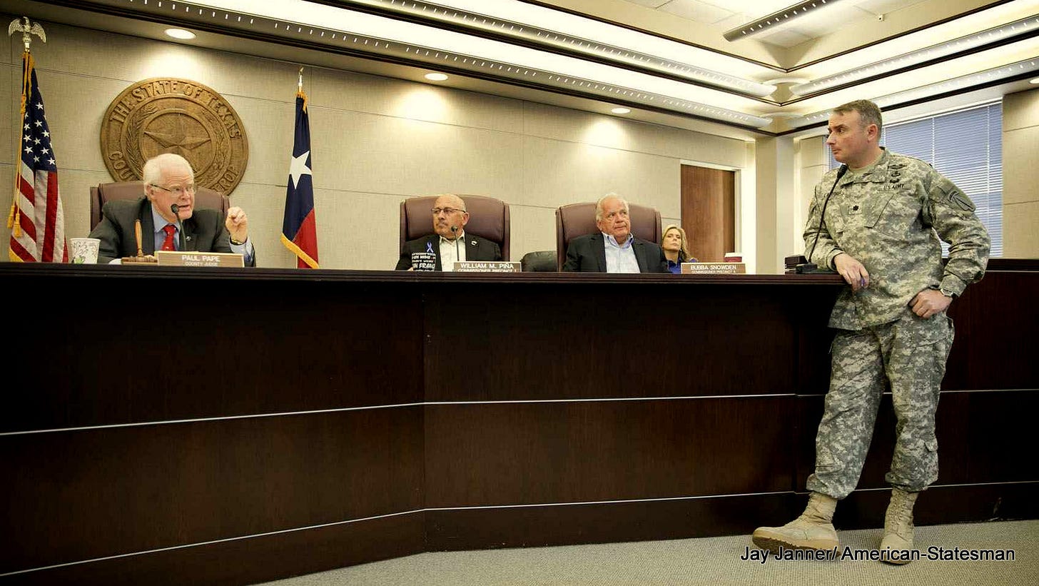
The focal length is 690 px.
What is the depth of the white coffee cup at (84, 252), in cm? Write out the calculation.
Edges: (69, 250), (99, 250)
Physical span ≈ 8.4 cm
Apparent span = 99 - 69 = 30 px
Depth = focal length × physical span / apparent span = 690 × 8.4 / 30 = 193.2 cm
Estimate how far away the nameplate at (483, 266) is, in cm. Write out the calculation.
Edges: (453, 267), (521, 267)
Physical span ≈ 23.1 cm
Apparent span = 521 - 453 = 68 px
Depth = focal length × physical span / apparent span = 690 × 23.1 / 68 = 234.4 cm
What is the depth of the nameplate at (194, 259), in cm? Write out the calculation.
Edges: (156, 258), (244, 260)
Physical span ≈ 25.0 cm
Apparent span = √((244 - 156)² + (260 - 258)²) = 88 px
Depth = focal length × physical span / apparent span = 690 × 25.0 / 88 = 196.0 cm
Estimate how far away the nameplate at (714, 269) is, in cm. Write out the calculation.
Edges: (681, 268), (746, 268)
Physical span ≈ 23.3 cm
Apparent span = 746 - 681 = 65 px
Depth = focal length × physical span / apparent span = 690 × 23.3 / 65 = 247.3 cm
